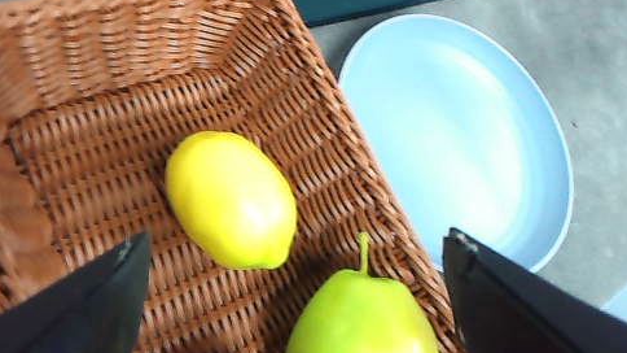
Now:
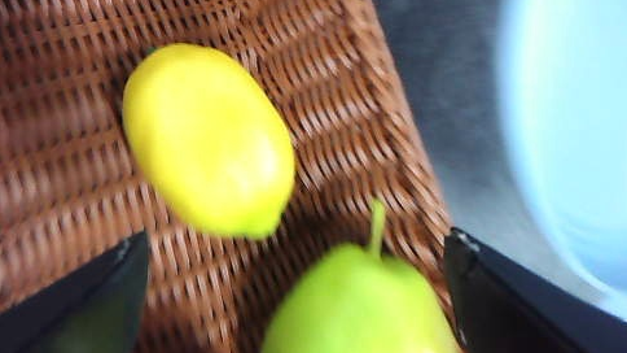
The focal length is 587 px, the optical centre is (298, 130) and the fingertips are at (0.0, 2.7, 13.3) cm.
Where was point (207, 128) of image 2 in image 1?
[230, 185]
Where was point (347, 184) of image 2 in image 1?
[340, 229]
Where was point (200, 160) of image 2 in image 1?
[226, 209]
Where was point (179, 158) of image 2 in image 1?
[211, 210]
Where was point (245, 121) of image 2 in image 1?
[257, 178]
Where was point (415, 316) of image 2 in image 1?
[401, 310]
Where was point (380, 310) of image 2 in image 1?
[372, 308]
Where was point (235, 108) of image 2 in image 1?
[249, 170]
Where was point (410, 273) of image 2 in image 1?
[394, 282]
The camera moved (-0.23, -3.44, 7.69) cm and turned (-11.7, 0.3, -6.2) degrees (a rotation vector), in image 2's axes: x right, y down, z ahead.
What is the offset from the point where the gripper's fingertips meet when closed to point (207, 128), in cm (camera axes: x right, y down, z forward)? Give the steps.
Match in image 1: (230, 185)
Lens distortion: small
Without the rotation = (230, 185) rotated by (11.7, -0.3, 6.2) degrees = (228, 57)
Shift in y = 57 − 128 = -71 px
Pixels from centre = 57 − 130 = -73 px
Depth = (focal length × move down − pixels from centre × move ahead) / shift = (587 × (-3.44) − (-73) × 7.69) / (-71) = (-2019.28 − (-561.37)) / (-71) = -1457.91 / (-71) = 20.5 cm
Right of the camera = (x − centre x) × depth / focal length = (207 − 298) × 20.5 / 587 = -3.2 cm
Down from the camera = (y − centre y) × depth / focal length = (128 − 130) × 20.5 / 587 = -0.1 cm
From the fingertips = (right, down, depth) − fingertips = (-3.2, -0.1, 20.5) − (0.0, 2.7, 13.3) = (-3.2, -2.8, 7.2) cm
If I closed now, would that point be between the fingertips? no
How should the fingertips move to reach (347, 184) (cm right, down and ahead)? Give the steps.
Match in image 1: (340, 229)
Lens distortion: small
Without the rotation = (340, 229) rotated by (11.7, -0.3, 6.2) degrees = (332, 112)
Shift in y = 112 − 184 = -72 px
Pixels from centre = 112 − 130 = -18 px
Depth = (focal length × move down − pixels from centre × move ahead) / shift = (587 × (-3.44) − (-18) × 7.69) / (-72) = (-2019.28 − (-138.42)) / (-72) = -1880.86 / (-72) = 26.1 cm
Right of the camera = (x − centre x) × depth / focal length = (347 − 298) × 26.1 / 587 = 2.2 cm
Down from the camera = (y − centre y) × depth / focal length = (184 − 130) × 26.1 / 587 = 2.4 cm
From the fingertips = (right, down, depth) − fingertips = (2.2, 2.4, 26.1) − (0.0, 2.7, 13.3) = (2.2, -0.3, 12.8) cm
If I closed now, would that point be between the fingertips? no
